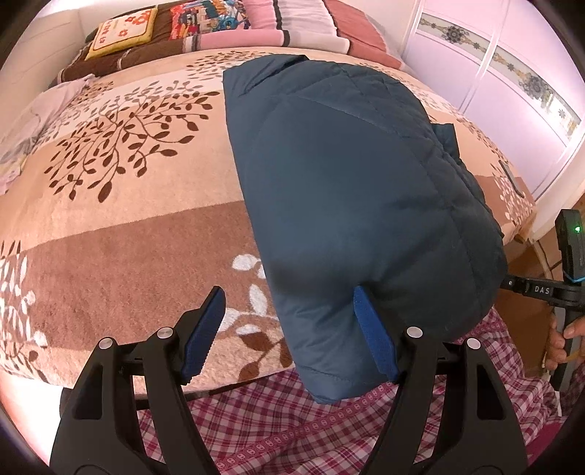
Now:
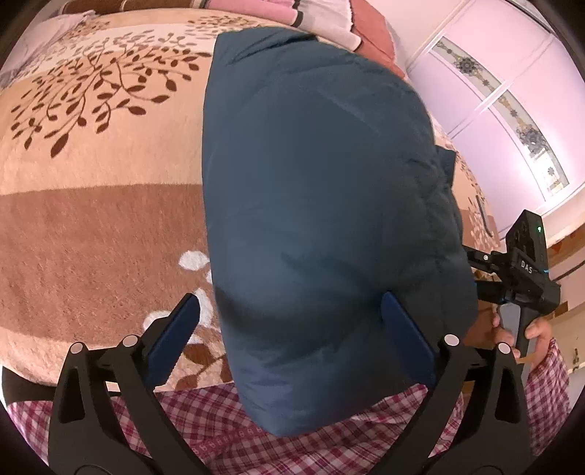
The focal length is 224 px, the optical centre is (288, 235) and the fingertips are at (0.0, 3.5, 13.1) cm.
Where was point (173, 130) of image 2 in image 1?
[204, 162]
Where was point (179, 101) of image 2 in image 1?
[203, 138]
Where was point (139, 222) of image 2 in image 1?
[191, 238]
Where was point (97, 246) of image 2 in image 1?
[156, 264]
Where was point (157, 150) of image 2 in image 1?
[195, 180]
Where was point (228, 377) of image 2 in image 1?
[287, 361]
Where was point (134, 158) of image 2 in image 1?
[176, 190]
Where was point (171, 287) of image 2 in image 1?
[227, 287]
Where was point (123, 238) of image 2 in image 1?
[179, 253]
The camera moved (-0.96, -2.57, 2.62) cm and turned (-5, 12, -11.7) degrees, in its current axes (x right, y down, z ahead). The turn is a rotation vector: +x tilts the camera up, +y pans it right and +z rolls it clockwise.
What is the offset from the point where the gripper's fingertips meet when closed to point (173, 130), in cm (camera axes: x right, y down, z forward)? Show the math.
Match in image 1: (204, 162)
Lens distortion: too large to triangulate
Estimated depth ≈ 19.3 cm
Right of the camera ≈ -12.0 cm
Down from the camera ≈ -10.9 cm
Offset = (right, down, depth) − fingertips = (-12.0, -10.9, 19.3) − (0.0, 3.5, 13.1) = (-12.0, -14.4, 6.2) cm
Between the fingers? no
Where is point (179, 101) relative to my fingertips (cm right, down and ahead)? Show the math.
Match in image 1: (203, 138)
Lens distortion: too large to triangulate
Estimated depth ≈ 21.3 cm
Right of the camera ≈ -13.2 cm
Down from the camera ≈ -16.2 cm
Offset = (right, down, depth) − fingertips = (-13.2, -16.2, 21.3) − (0.0, 3.5, 13.1) = (-13.2, -19.7, 8.2) cm
Between the fingers? no
